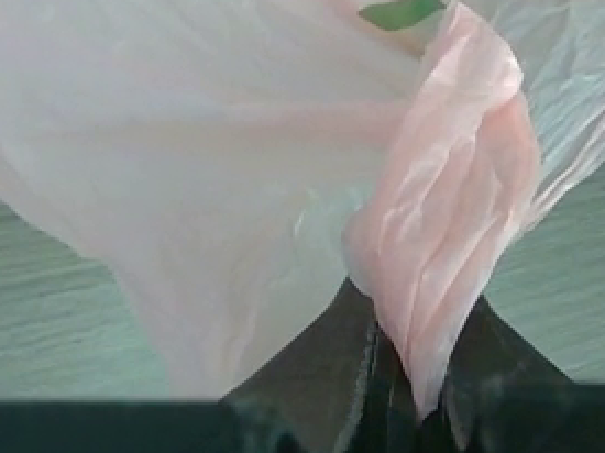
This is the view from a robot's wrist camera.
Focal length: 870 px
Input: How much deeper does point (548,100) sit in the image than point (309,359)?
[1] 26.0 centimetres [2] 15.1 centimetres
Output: 2
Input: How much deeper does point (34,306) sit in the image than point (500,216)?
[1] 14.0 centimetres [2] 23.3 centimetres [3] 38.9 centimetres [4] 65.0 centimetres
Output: 2
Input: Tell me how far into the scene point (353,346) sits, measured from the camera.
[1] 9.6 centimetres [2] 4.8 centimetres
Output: 1
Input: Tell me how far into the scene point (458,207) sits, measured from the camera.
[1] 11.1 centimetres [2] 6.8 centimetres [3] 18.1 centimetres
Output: 1
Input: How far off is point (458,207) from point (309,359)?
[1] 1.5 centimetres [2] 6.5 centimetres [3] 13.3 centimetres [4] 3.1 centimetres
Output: 4
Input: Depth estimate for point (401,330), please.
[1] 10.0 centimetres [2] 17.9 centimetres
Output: 1
